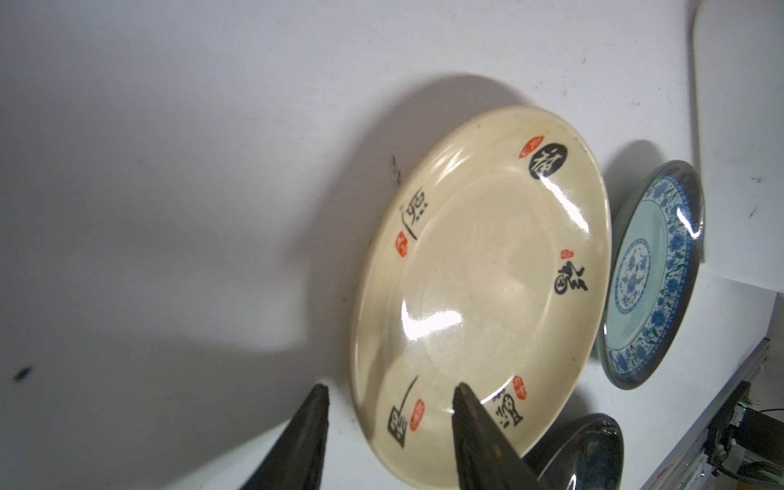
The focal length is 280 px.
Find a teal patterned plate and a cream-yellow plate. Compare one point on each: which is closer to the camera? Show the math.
Teal patterned plate: pixel (653, 276), depth ≈ 22.7 cm
Cream-yellow plate: pixel (488, 276), depth ≈ 12.6 cm
Compare the depths: 12.6 < 22.7
Answer: cream-yellow plate
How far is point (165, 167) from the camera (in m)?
0.069
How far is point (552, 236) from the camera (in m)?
0.142
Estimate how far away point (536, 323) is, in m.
0.152
